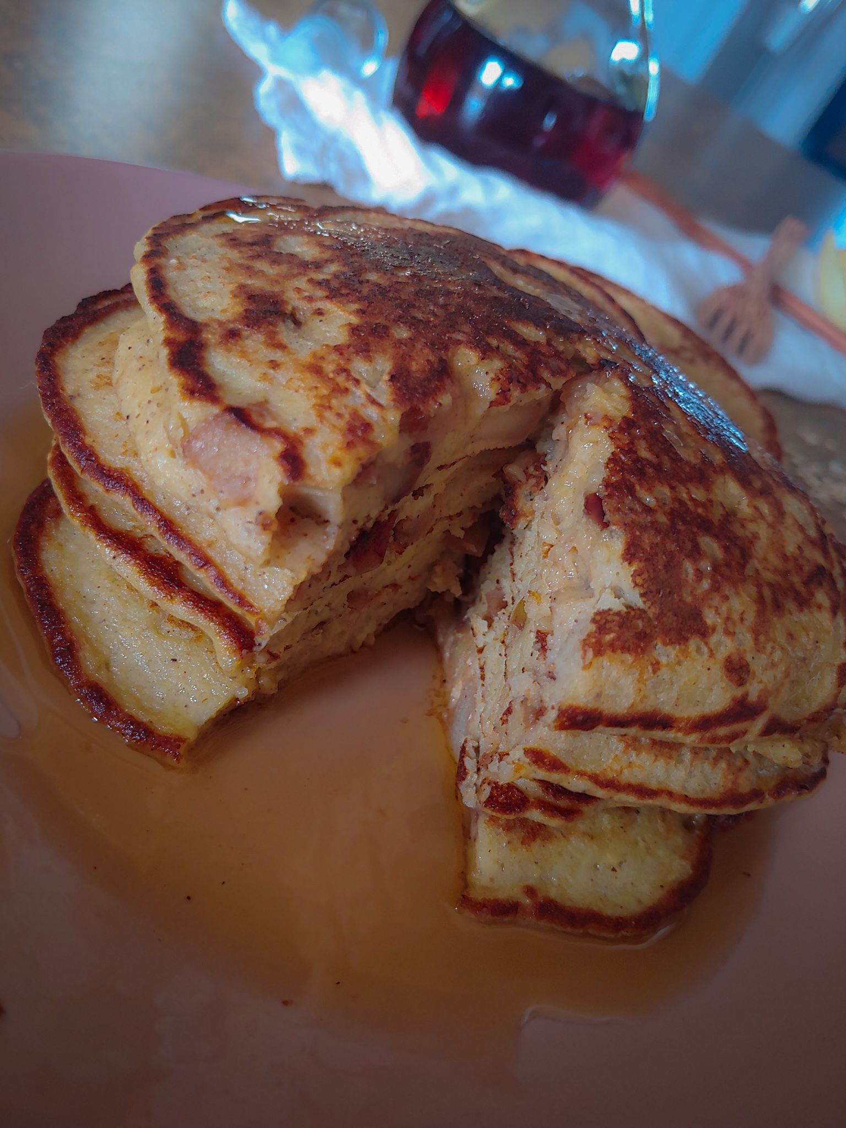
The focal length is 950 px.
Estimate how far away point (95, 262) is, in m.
0.18
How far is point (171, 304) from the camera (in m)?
0.15
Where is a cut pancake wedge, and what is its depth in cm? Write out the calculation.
Position in the image: (116, 638)
Opposite edges: (19, 520), (198, 732)
Apparent size = sqrt((198 - 19)^2 + (732 - 520)^2) = 277 px
Physical size ≈ 4.5 cm
Distance = focal length * physical size / apparent size = 950 * 4.5 / 277 = 15.4 cm
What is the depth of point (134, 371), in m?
0.15
